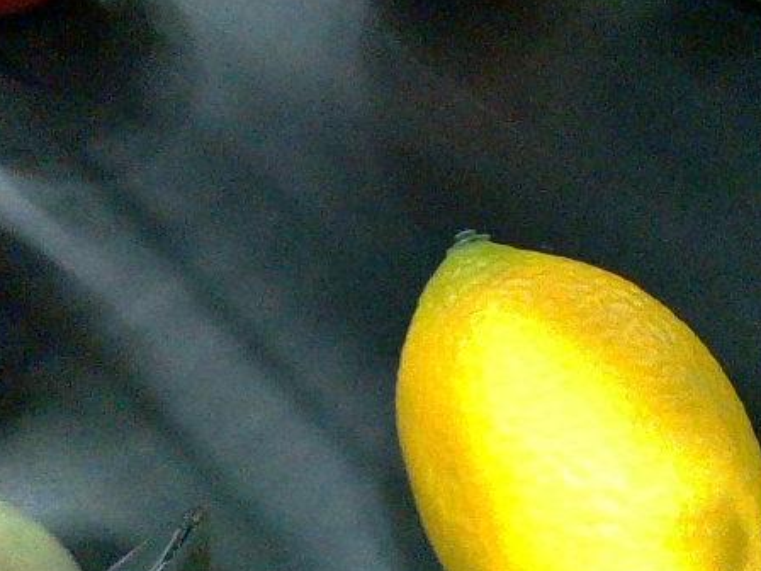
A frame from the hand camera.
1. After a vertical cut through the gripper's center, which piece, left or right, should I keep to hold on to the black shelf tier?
Left.
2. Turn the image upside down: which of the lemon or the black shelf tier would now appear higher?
The lemon.
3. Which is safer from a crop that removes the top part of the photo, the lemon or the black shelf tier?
The lemon.
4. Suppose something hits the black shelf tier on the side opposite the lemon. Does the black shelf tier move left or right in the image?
Right.
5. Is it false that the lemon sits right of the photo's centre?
No.
